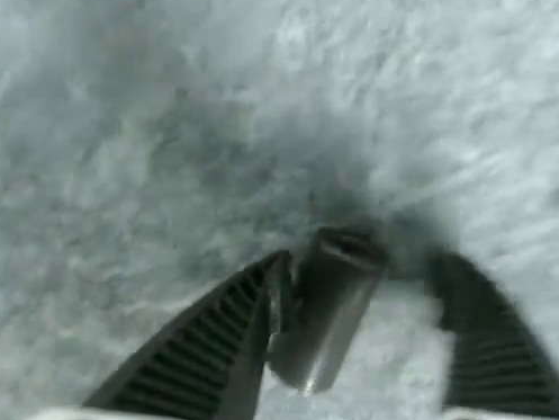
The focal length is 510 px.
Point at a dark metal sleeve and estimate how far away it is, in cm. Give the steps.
Position in the image: (340, 274)
Endpoints: (289, 384), (359, 234)
Size in pixels = √((359 − 289)² + (384 − 234)²) = 166 px
Real size ≈ 3.7 cm
Distance from the camera = focal length × real size ÷ size in pixels = 510 × 3.7 ÷ 166 = 11.4 cm
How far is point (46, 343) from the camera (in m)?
0.143
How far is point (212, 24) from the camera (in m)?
0.118
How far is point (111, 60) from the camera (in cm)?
12.5
